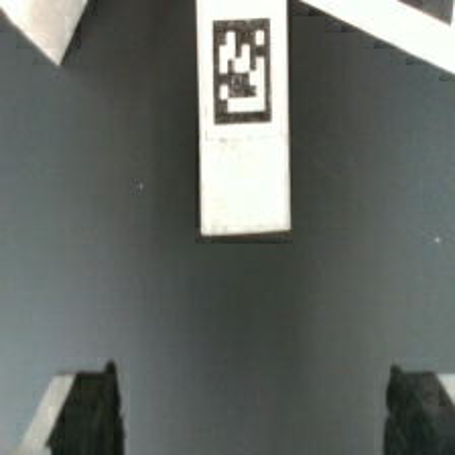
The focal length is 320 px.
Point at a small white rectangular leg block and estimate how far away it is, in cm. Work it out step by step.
Pixel: (242, 45)
Opposite edges: (200, 118), (288, 116)
Size in pixels = √((288 - 200)² + (118 - 116)²) = 88 px
True size ≈ 3.0 cm
Depth = focal length · true size / size in pixels = 320 · 3.0 / 88 = 10.9 cm
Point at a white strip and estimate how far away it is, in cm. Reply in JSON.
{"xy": [399, 25], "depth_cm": 14.2}
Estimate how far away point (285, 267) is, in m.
0.140
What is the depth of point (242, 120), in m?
0.110
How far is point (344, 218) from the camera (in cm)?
14.0
